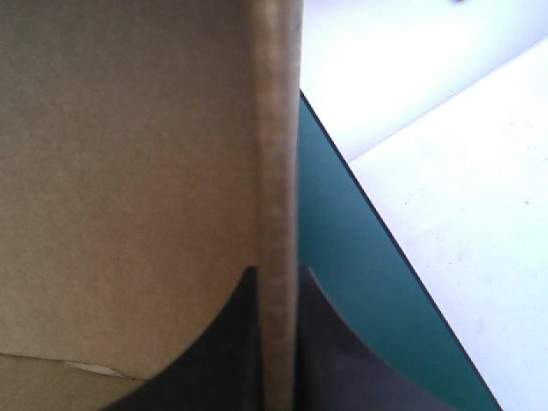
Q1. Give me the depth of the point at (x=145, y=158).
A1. approximately 17.5 cm

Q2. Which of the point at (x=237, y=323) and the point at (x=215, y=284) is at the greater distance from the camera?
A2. the point at (x=215, y=284)

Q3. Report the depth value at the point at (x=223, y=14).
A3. approximately 16.0 cm

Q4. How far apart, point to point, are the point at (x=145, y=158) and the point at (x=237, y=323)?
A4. approximately 10.6 cm

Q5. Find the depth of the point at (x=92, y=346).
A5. approximately 19.8 cm

